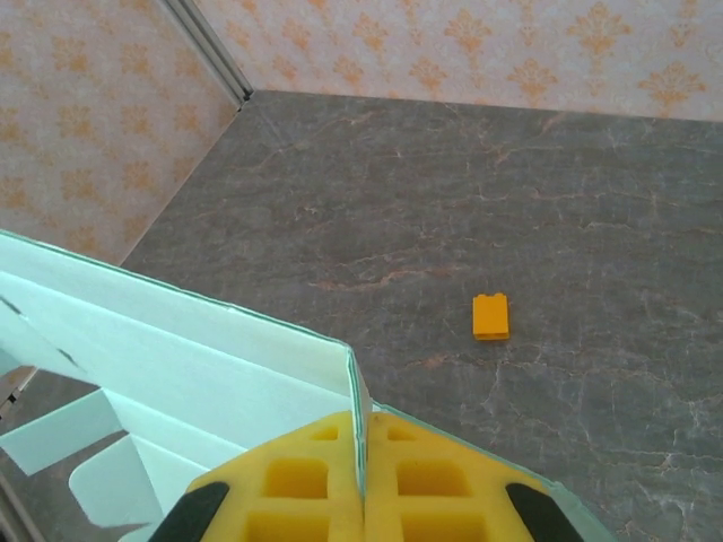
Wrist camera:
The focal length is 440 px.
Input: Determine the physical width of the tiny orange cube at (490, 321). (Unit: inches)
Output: 1.3 in
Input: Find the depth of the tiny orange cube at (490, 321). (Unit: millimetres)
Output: 413 mm
